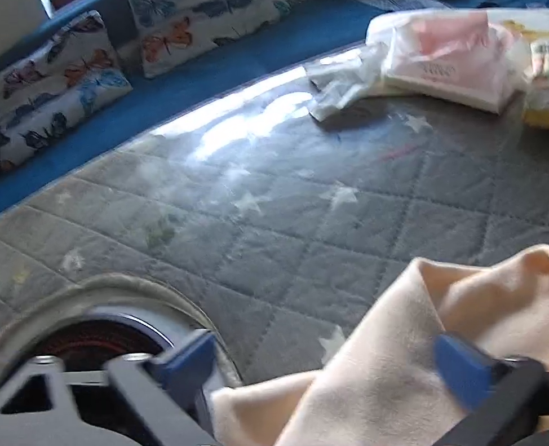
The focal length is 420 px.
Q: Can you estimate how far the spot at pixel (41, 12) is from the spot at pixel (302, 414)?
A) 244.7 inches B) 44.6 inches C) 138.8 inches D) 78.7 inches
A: D) 78.7 inches
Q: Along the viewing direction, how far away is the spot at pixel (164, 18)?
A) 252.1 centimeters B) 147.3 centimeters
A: B) 147.3 centimeters
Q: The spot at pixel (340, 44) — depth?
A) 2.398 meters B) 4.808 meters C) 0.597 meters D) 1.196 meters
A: D) 1.196 meters
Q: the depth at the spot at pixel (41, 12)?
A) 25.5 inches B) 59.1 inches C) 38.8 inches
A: B) 59.1 inches
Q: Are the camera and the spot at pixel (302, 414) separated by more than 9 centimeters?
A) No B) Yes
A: B) Yes
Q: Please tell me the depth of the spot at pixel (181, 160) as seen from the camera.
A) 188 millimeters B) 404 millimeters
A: B) 404 millimeters
